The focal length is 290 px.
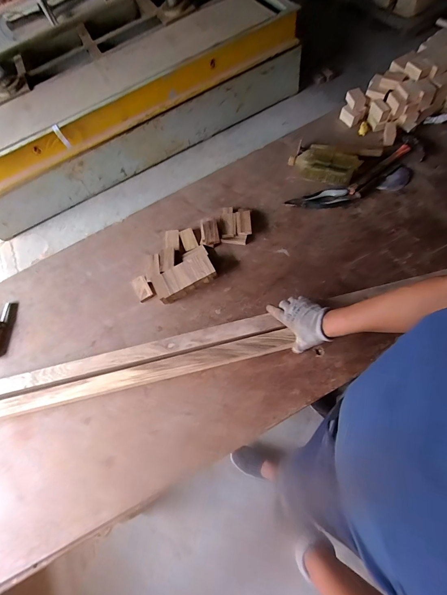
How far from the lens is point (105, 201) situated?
2122 mm

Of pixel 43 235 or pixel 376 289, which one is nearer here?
pixel 376 289

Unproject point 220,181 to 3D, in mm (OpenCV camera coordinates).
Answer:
(-11, -408, 1009)

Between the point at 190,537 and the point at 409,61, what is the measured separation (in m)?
1.92

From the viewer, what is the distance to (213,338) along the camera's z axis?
75.8 cm

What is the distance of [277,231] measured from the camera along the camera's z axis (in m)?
0.89

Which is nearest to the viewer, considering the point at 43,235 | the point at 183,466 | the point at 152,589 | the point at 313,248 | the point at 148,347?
the point at 183,466

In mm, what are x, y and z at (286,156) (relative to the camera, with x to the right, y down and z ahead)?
(230, -518, 1054)

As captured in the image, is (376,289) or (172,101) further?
(172,101)

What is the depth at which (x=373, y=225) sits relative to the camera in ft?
2.79

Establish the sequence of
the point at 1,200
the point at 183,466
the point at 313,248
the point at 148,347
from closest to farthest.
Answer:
the point at 183,466 → the point at 148,347 → the point at 313,248 → the point at 1,200

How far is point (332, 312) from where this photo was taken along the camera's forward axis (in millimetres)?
620

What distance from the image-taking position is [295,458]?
80.9 centimetres

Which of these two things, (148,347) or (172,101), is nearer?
(148,347)

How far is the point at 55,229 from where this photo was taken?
209.7 centimetres

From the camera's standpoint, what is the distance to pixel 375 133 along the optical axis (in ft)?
3.16

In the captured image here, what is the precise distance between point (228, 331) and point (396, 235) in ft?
1.82

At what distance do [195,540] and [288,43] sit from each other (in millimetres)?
3001

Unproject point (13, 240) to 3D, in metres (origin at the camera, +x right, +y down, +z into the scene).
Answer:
(-1.485, -0.401, 2.037)

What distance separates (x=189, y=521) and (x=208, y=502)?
10.6cm

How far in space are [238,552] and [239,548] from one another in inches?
0.52

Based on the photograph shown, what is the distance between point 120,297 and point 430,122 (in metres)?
1.15

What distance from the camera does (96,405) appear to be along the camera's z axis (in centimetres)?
77.1
